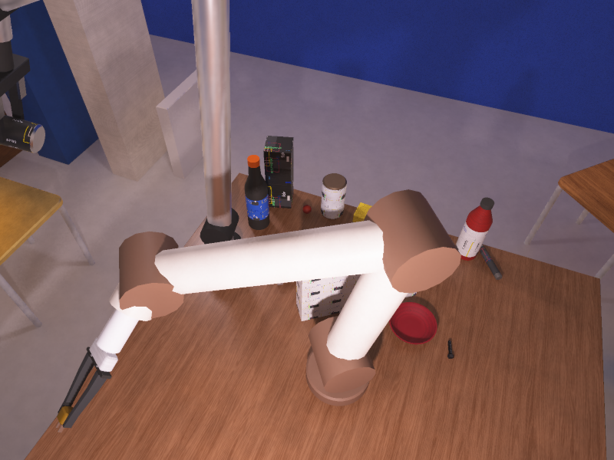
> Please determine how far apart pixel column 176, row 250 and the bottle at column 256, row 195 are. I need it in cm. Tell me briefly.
~41.5 centimeters
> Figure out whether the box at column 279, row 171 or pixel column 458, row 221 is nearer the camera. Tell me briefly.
the box at column 279, row 171
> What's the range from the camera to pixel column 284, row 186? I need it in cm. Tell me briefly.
Roughly 125.2 centimeters.
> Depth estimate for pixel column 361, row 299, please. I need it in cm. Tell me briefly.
Close to 74.5 centimeters.
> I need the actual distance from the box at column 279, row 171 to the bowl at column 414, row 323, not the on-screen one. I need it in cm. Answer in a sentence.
I get 51.9 centimeters.
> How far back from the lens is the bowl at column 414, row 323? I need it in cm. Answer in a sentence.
The camera is 107.2 centimeters from the bowl at column 414, row 323.
